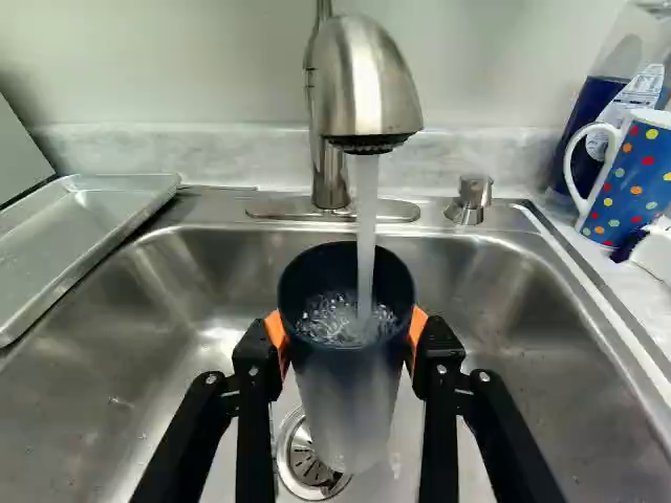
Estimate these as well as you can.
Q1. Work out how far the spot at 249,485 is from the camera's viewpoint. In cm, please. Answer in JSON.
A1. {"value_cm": 8.0}

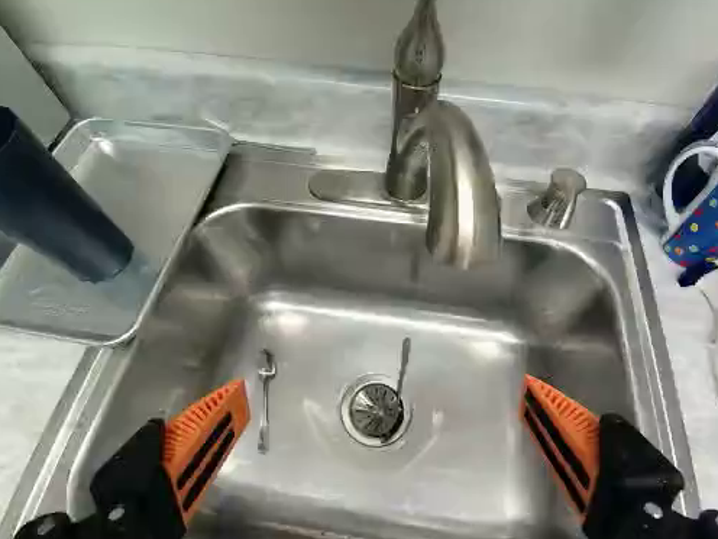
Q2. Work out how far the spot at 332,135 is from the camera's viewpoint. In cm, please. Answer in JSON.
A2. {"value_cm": 52.2}

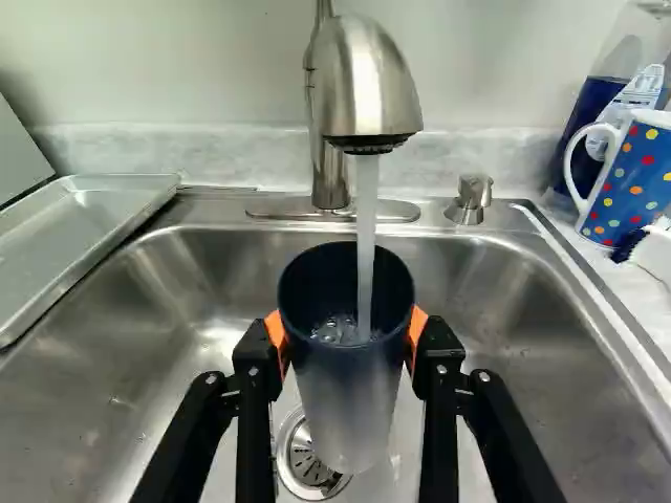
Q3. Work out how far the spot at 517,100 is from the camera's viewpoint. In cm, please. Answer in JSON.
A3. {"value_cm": 36.0}

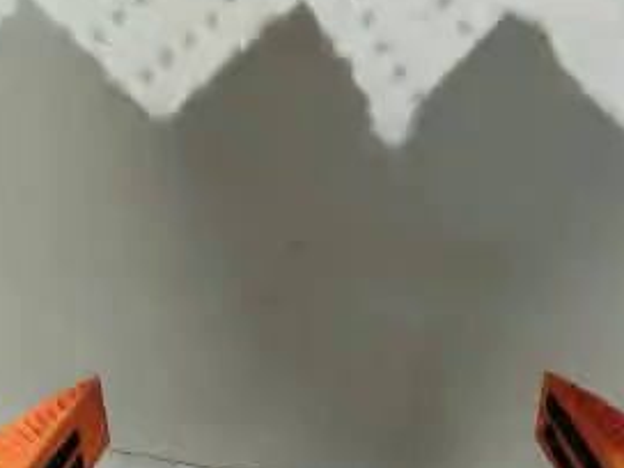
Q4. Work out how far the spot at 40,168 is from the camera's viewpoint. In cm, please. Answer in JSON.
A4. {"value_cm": 30.0}

